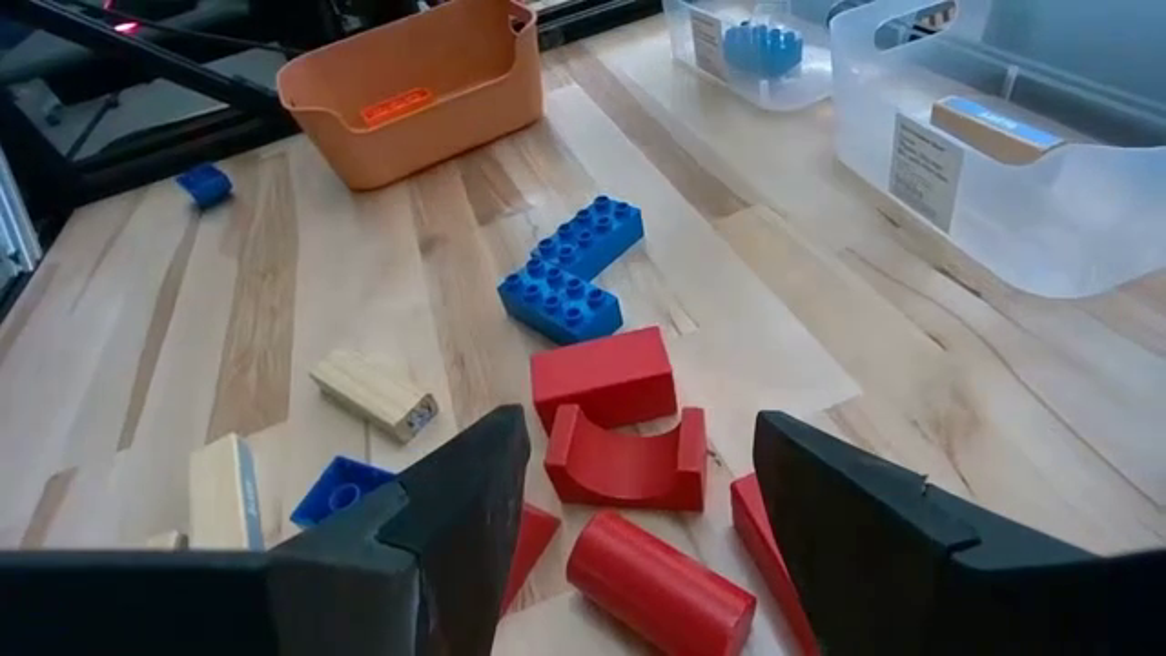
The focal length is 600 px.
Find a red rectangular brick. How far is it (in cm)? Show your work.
Location: (603, 376)
Edges: (534, 399), (671, 369)
Apparent size = sqrt((671 - 534)^2 + (399 - 369)^2) = 140 px
Physical size ≈ 5.9 cm
Depth = focal length * physical size / apparent size = 600 * 5.9 / 140 = 25.3 cm
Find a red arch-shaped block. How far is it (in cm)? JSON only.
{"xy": [629, 460], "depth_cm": 24.6}
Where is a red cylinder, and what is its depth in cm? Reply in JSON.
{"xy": [660, 585], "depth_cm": 19.0}
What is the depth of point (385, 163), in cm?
46.3
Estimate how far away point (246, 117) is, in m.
0.604
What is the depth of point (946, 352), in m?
0.264
